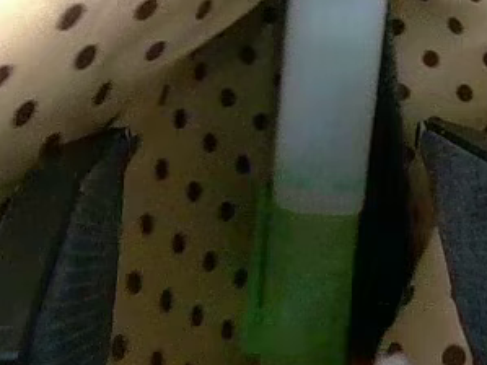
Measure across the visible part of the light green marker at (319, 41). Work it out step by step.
Real span ~ 1.7 cm
Endpoints: (284, 37), (381, 49)
Span in the image = sqrt((381 - 284)**2 + (49 - 37)**2) = 98 px
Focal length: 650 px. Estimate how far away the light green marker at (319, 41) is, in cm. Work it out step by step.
Distance from the camera = focal length * real span / span in the image = 650 * 1.7 / 98 = 11.3 cm
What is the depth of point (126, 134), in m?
0.099
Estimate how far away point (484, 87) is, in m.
0.117
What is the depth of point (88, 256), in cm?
7.4
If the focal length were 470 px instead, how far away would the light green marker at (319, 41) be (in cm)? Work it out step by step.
Distance from the camera = focal length * real span / span in the image = 470 * 1.7 / 98 = 8.2 cm
